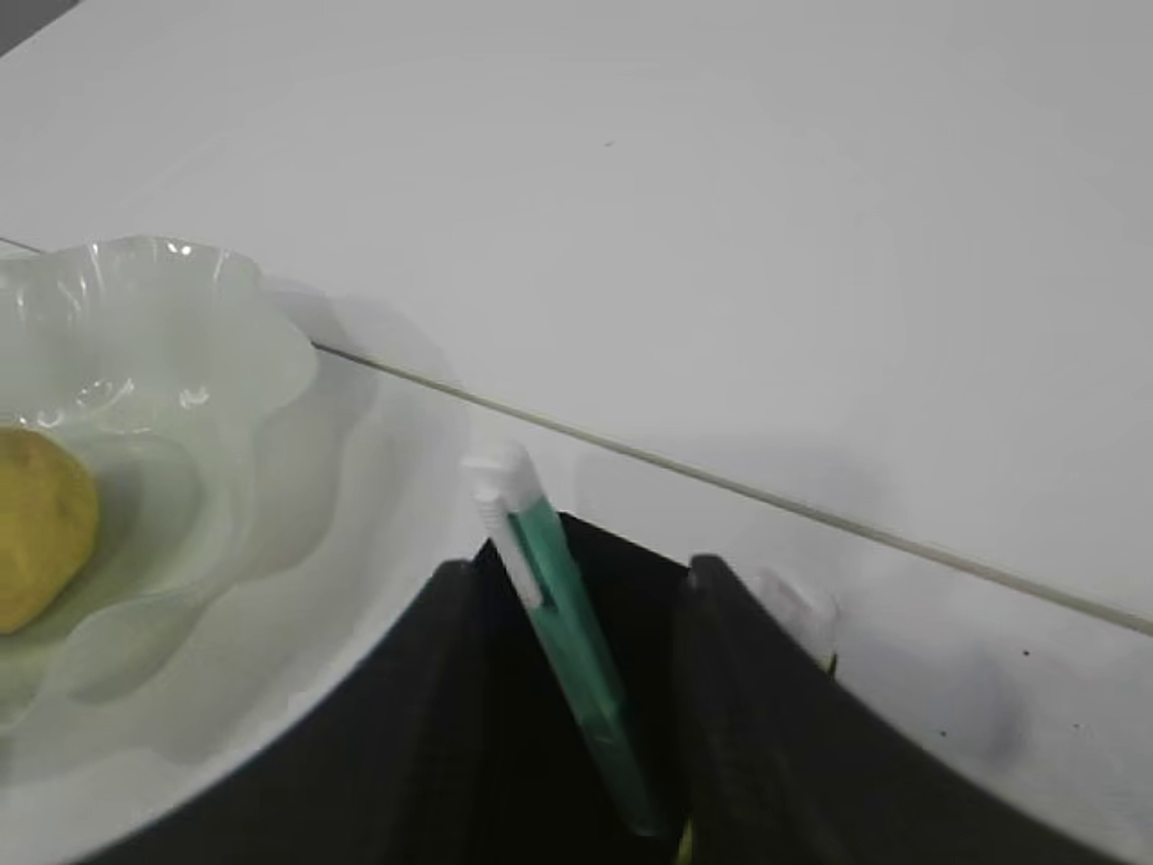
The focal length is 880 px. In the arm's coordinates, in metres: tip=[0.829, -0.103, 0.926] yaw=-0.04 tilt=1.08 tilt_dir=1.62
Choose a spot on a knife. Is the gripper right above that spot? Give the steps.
Knife: at (561, 615)
Going straight down, the gripper lands at: (651, 795)
Gap right in the image: about -0.013 m
Gap up in the image: about 0.025 m
Image right, in the arm's axes = (cos(yaw), sin(yaw)) = (cos(-0.04), sin(-0.04)) = (0.999, -0.040)
Image up, in the arm's axes = (-sin(yaw), cos(yaw)) = (0.040, 0.999)
Move = gap right * image right + gap up * image up = -0.013 * (0.999, -0.040) + 0.025 * (0.040, 0.999) = (-0.012, 0.025) m
Target = tip + move = (0.829, -0.103) + (-0.012, 0.025) = (0.817, -0.078) m
Length of the move = sqrt((-0.012)^2 + 0.025^2) = 0.028 m
Lined up (within 0.02 m)? 0.028 >= 0.02, so no
